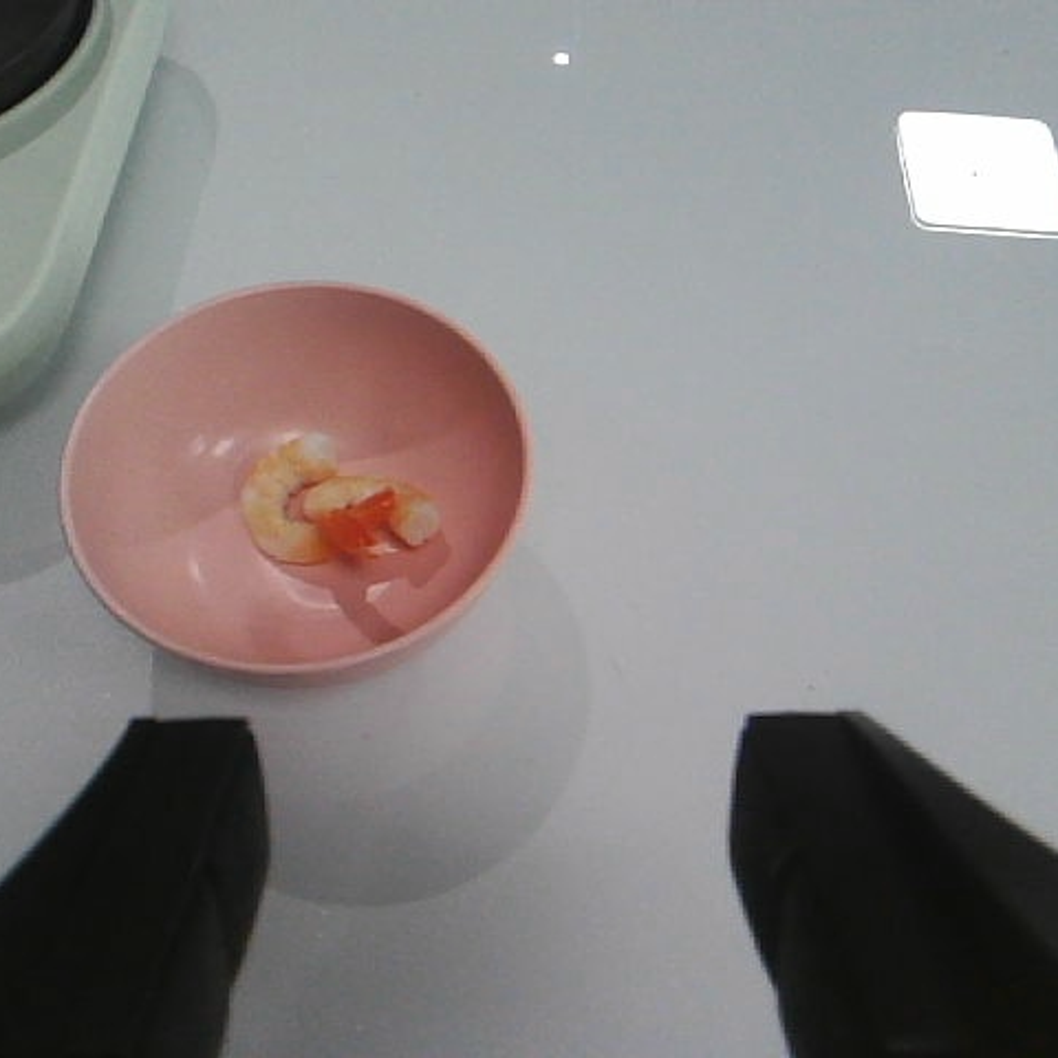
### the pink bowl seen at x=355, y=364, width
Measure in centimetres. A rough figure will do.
13 centimetres.

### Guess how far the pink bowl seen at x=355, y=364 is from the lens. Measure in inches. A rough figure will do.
14 inches.

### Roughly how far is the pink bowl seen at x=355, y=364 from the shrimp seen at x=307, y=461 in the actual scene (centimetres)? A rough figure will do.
4 centimetres.

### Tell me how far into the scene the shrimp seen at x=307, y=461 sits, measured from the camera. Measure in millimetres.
357 millimetres.

